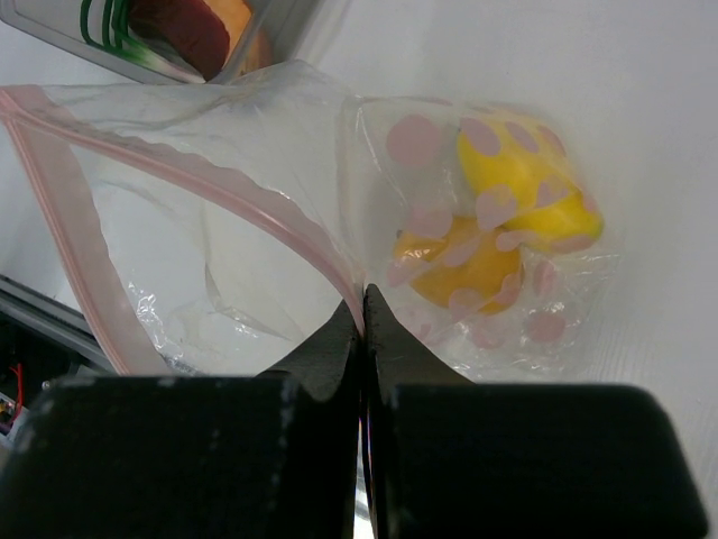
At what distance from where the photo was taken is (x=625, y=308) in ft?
1.022

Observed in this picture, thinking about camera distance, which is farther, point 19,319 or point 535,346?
point 19,319

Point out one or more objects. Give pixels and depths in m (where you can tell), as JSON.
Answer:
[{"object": "yellow lemon", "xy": [527, 192], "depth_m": 0.305}, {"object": "pink zipper", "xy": [214, 174]}, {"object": "zip-top bag", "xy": [224, 236]}]

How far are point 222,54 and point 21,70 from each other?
300 mm

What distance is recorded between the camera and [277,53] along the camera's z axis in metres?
0.451

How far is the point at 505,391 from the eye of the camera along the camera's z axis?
33 mm

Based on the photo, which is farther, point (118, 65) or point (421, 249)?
point (118, 65)

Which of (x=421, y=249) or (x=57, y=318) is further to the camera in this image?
(x=57, y=318)

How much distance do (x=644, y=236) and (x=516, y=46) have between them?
0.192m

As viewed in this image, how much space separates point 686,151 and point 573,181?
85mm

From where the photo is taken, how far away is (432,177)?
362 mm

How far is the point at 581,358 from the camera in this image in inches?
12.39

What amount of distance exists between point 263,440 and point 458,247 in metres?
0.303

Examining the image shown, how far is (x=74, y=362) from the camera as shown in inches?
17.13

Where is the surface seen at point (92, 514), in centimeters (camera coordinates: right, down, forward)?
(-1.7, 1.8, 2.9)

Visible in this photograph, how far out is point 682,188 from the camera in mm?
317

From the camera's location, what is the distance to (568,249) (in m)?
0.311

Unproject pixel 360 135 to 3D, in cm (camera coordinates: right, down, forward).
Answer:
(0.7, -9.9, 39.8)
